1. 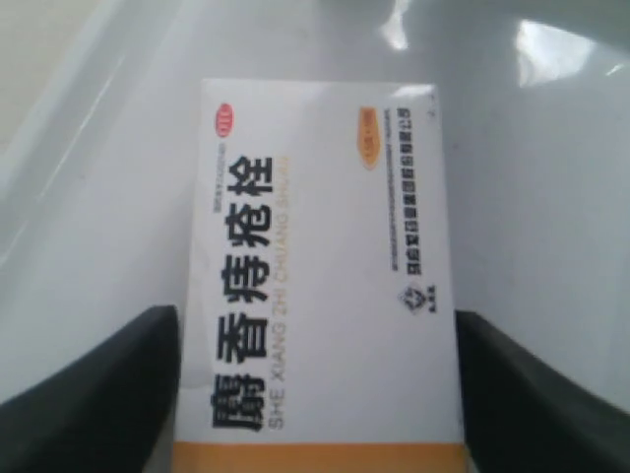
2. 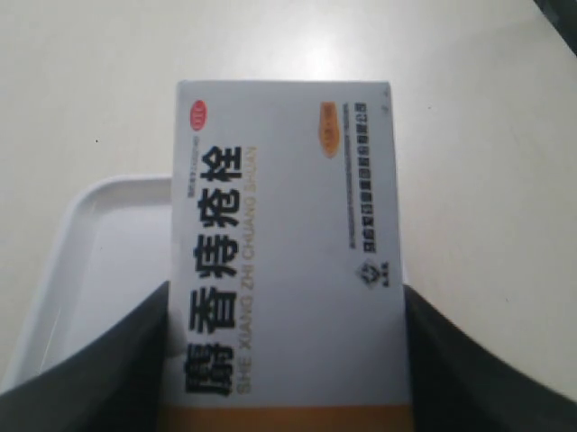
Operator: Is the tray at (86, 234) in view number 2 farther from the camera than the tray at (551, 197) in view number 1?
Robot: Yes.
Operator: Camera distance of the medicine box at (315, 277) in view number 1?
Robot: 4.0 in.
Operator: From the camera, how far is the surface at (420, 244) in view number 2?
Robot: 10.1 in.
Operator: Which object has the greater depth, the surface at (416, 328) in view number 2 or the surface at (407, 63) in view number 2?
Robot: The surface at (407, 63) in view number 2.
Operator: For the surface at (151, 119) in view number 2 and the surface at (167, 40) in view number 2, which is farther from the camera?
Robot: The surface at (167, 40) in view number 2.
